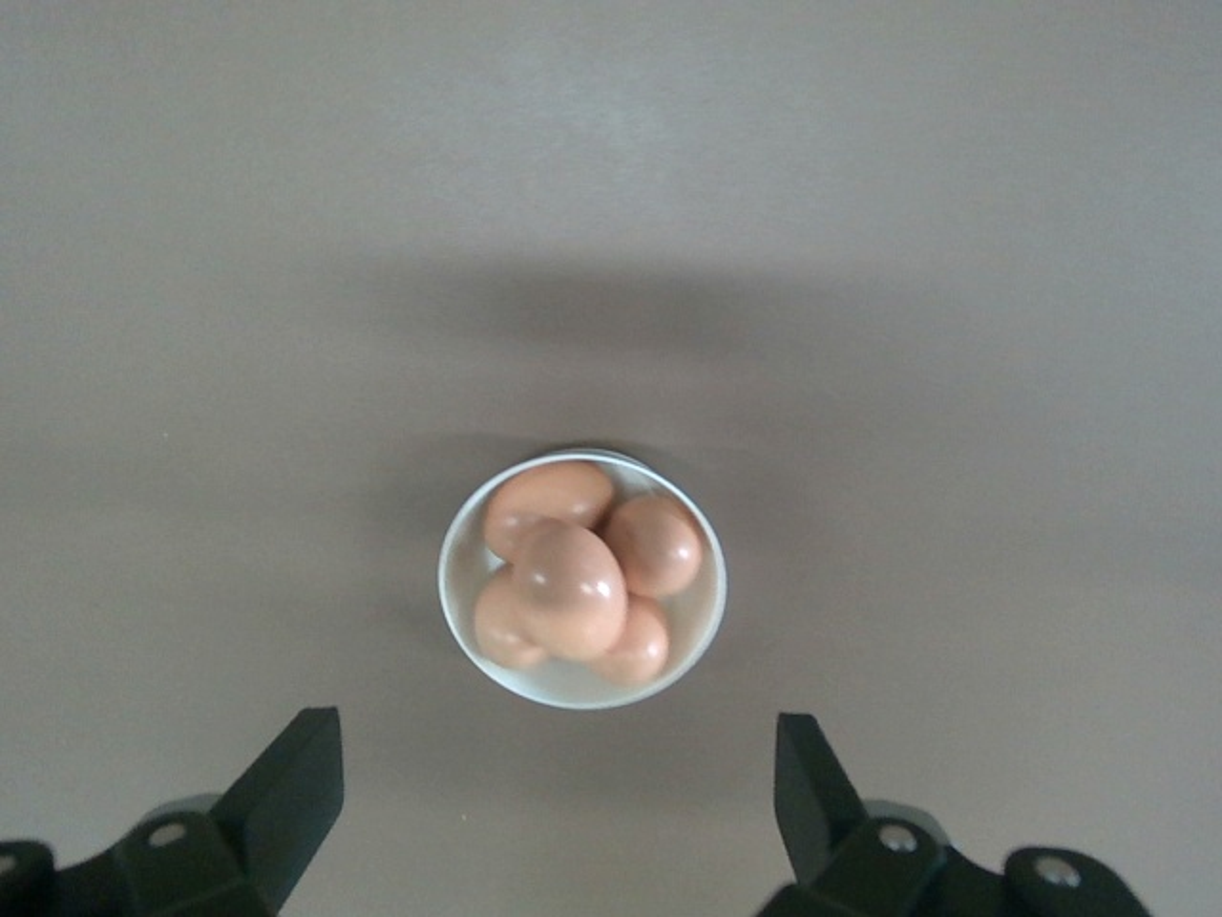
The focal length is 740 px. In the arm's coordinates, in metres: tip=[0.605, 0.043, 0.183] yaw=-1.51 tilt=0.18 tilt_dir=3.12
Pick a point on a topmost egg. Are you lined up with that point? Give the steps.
Topmost egg: pixel (569, 491)
Going straight down, the gripper lands at: (591, 497)
Error right in the picture ≈ -0.009 m
Error up in the picture ≈ 0.004 m
Picture right, in the arm's axes = (cos(yaw), sin(yaw)) = (cos(-1.51), sin(-1.51)) = (0.061, -0.998)
Picture up, in the arm's axes = (-sin(yaw), cos(yaw)) = (0.998, 0.061)
Move = error right * picture right + error up * picture up = -0.009 * (0.061, -0.998) + 0.004 * (0.998, 0.061) = (0.003, 0.009) m
Goal = tip + move = (0.605, 0.043) + (0.003, 0.009) = (0.608, 0.052) m
Length of the move = sqrt(0.003^2 + 0.009^2) = 0.009 m
Lined up (within 0.02 m)? 0.009 < 0.02, so yes
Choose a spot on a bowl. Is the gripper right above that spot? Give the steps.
Bowl: pixel (558, 682)
Going straight down, the gripper lands at: (591, 497)
Error right in the picture ≈ -0.016 m
Error up in the picture ≈ -0.088 m
Picture right, in the arm's axes = (cos(yaw), sin(yaw)) = (cos(-1.51), sin(-1.51)) = (0.061, -0.998)
Picture up, in the arm's axes = (-sin(yaw), cos(yaw)) = (0.998, 0.061)
Move = error right * picture right + error up * picture up = -0.016 * (0.061, -0.998) + (-0.088) * (0.998, 0.061) = (-0.089, 0.011) m
Goal = tip + move = (0.605, 0.043) + (-0.089, 0.011) = (0.516, 0.054) m
Length of the move = sqrt((-0.089)^2 + 0.011^2) = 0.090 m
Lined up (within 0.02 m)? 0.090 >= 0.02, so no
